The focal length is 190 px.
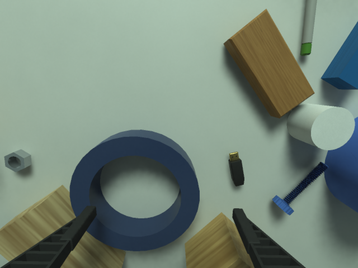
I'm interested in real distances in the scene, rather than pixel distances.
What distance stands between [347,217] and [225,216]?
0.426 feet

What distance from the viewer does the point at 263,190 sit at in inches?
7.25

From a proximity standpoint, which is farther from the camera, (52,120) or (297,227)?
(297,227)

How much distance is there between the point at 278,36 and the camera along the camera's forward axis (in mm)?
135

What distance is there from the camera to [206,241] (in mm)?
175

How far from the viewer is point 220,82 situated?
0.158 meters

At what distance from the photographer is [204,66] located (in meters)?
0.154

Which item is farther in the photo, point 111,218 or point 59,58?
point 111,218

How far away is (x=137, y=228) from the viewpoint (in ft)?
0.570

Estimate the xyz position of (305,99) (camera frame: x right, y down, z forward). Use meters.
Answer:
(0.099, -0.028, 0.147)

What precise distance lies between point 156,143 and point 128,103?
45 millimetres

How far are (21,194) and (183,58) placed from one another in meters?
0.196

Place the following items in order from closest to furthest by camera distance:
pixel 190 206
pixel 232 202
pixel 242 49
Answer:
pixel 242 49 → pixel 190 206 → pixel 232 202

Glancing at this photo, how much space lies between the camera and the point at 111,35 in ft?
0.481

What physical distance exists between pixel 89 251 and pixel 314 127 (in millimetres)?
208

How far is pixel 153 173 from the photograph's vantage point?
176mm

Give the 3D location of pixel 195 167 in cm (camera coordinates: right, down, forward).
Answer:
(1.6, 3.1, 17.6)
